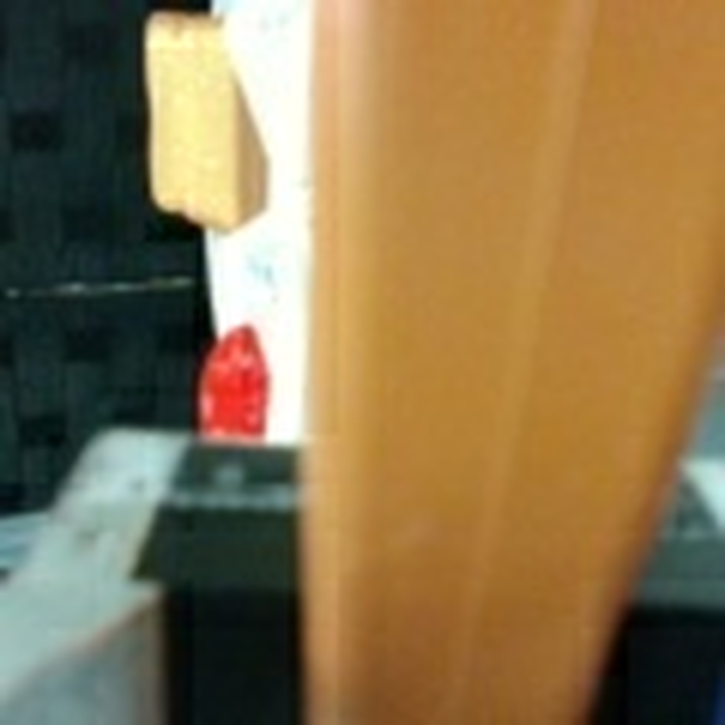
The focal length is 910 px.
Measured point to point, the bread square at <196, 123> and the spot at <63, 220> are 0.370 metres apart.
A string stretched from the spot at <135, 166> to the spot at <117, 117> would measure 0.038 metres.
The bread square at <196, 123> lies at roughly 0.374 metres from the camera.
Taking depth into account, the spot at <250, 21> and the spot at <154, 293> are 0.457 metres apart.
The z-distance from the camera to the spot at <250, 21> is 0.322 metres.
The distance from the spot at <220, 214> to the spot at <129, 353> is 0.428 metres.
